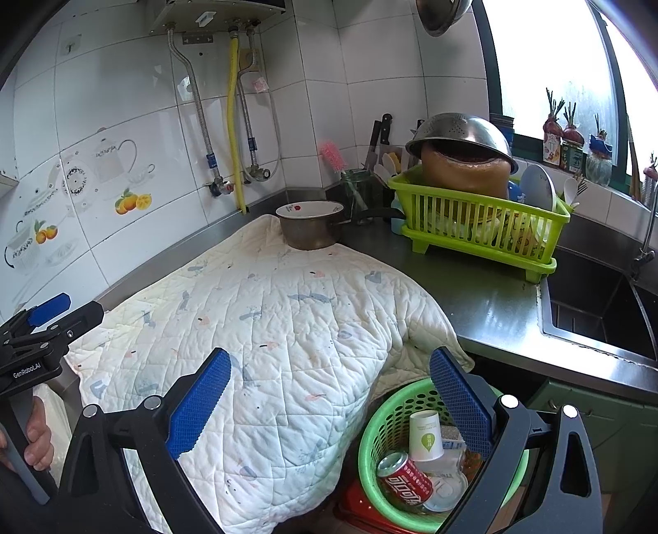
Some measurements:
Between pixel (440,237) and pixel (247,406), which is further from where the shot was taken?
pixel (440,237)

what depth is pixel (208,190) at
61.8 cm

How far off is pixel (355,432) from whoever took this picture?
41.5 cm

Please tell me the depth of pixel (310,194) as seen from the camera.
78.7 cm

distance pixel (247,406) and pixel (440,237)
50.8 cm

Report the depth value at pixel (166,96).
41.1 cm

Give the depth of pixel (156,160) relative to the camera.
46.6 cm

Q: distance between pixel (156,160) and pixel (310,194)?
48.5 cm

